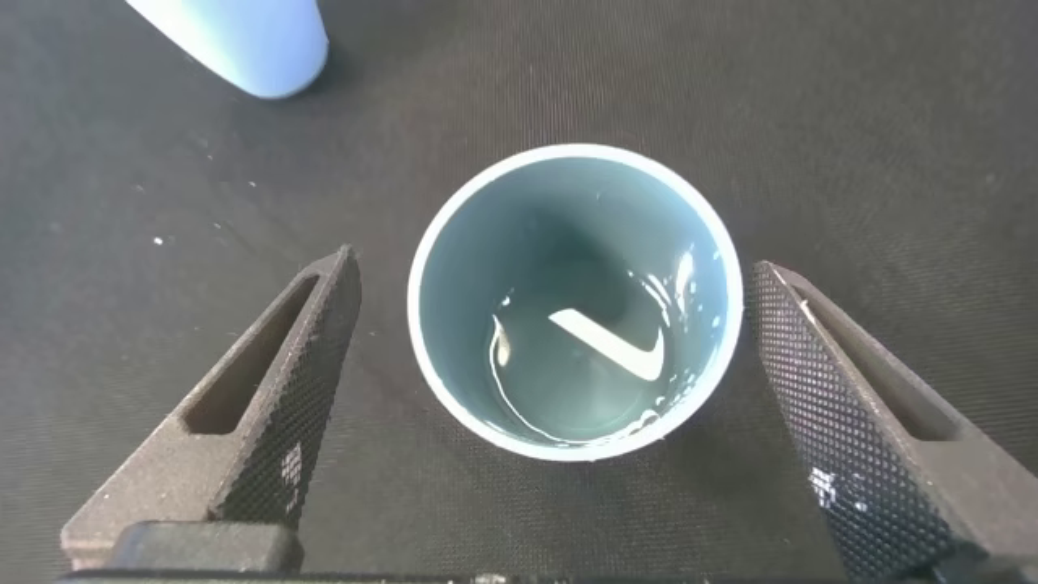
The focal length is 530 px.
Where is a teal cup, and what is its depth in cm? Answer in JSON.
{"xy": [592, 302], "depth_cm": 20.4}
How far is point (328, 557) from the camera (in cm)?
20.0
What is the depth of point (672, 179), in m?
0.118
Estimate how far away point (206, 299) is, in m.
0.243
